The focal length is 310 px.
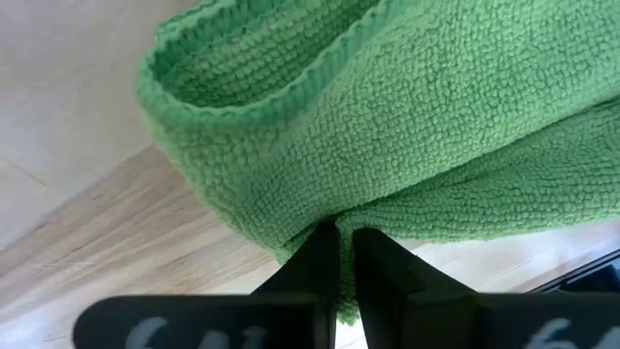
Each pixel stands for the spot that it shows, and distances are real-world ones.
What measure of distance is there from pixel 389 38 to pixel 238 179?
5.4 centimetres

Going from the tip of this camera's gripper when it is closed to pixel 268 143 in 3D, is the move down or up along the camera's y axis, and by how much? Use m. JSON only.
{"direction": "up", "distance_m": 0.028}

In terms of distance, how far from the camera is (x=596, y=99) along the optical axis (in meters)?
0.103

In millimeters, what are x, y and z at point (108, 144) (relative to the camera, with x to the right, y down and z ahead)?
(-47, -8, 72)

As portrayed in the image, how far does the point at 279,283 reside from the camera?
0.062m

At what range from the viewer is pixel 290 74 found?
78 millimetres

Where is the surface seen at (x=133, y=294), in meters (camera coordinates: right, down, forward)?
(-0.063, 0.041, 0.108)

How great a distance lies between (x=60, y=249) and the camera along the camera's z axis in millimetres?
88

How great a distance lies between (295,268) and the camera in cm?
6.9

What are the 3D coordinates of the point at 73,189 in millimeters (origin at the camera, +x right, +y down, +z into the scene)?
(-59, 3, 77)

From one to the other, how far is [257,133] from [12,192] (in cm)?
6.0

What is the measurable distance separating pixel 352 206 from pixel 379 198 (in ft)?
0.035

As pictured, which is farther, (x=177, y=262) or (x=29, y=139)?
(x=177, y=262)

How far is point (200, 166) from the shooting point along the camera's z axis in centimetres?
7.9

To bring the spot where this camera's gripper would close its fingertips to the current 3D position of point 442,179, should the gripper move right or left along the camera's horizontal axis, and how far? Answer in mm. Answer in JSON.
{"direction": "right", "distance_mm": 36}

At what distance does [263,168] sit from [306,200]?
18mm

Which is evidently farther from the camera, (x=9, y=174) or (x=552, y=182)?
(x=552, y=182)

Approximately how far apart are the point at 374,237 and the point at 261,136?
41 mm

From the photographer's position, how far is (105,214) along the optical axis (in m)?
0.083

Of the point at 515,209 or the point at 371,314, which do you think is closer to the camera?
the point at 371,314

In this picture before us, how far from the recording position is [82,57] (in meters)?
0.061

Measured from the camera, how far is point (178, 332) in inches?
1.41

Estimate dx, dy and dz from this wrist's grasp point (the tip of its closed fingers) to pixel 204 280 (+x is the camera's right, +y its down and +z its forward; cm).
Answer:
(-4.8, 1.7, 0.1)

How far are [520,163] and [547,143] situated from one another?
0.037ft

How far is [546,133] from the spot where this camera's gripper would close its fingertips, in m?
0.081
